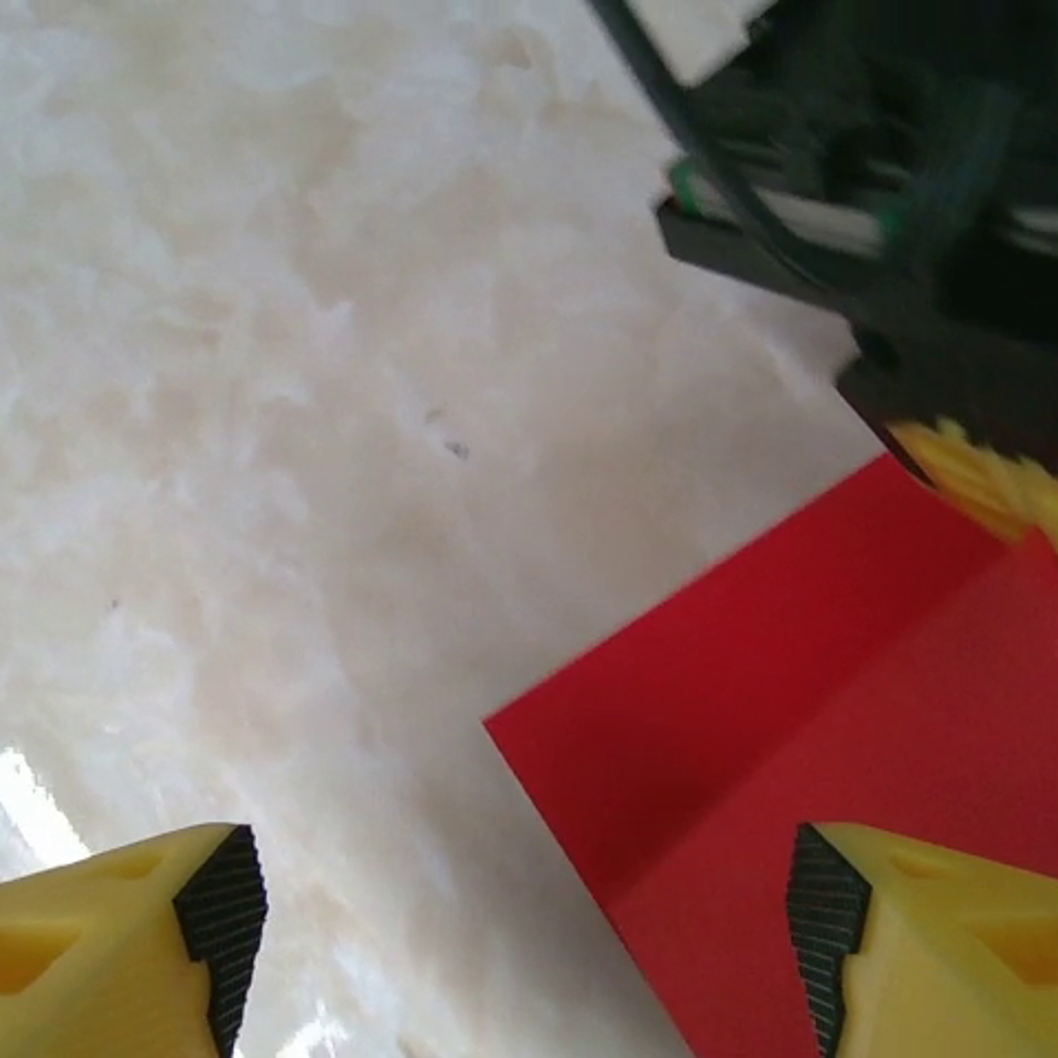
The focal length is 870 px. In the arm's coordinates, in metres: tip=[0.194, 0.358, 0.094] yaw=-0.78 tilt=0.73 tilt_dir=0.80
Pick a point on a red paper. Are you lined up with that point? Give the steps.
Red paper: at (887, 671)
Where the gripper would land if lowered straight down: (528, 831)
Offset right in the picture ≈ 0.077 m
Offset up in the picture ≈ 0.032 m
Picture right, in the arm's axes = (cos(yaw), sin(yaw)) = (cos(-0.78), sin(-0.78)) = (0.711, -0.703)
Picture up, in the arm's axes = (-sin(yaw), cos(yaw)) = (0.703, 0.711)
Move = offset right × picture right + offset up × picture up = 0.077 × (0.711, -0.703) + 0.032 × (0.703, 0.711) = (0.077, -0.031) m
Goal = tip + move = (0.194, 0.358) + (0.077, -0.031) = (0.271, 0.327) m
Distance to move = √(0.077² + (-0.031)²) = 0.083 m
Lined up (within 0.02 m)? 0.083 ≥ 0.02, so no
